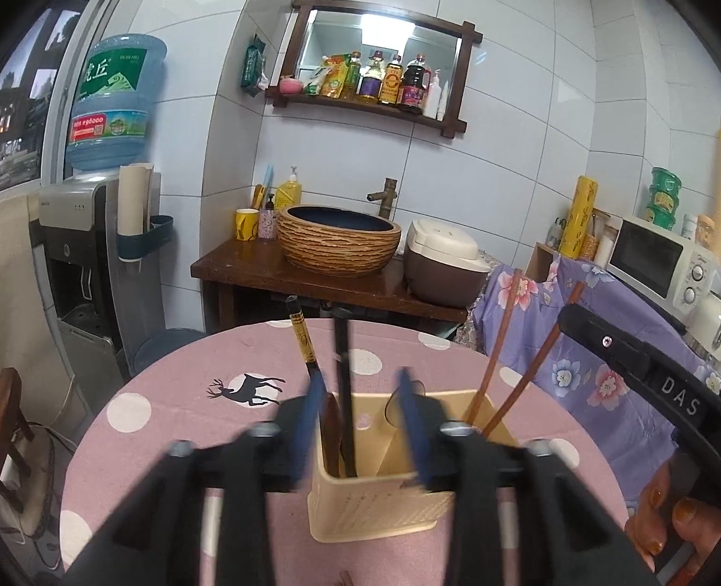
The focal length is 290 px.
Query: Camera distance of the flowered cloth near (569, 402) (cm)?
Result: approx. 70.0 centimeters
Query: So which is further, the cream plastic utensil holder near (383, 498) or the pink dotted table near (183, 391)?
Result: the pink dotted table
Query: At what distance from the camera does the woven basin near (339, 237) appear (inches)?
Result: approx. 27.9 inches
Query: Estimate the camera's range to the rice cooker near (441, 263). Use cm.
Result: approx. 67.6 centimeters
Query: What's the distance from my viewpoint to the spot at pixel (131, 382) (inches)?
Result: approx. 11.8 inches
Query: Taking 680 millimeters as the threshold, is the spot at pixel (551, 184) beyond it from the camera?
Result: yes
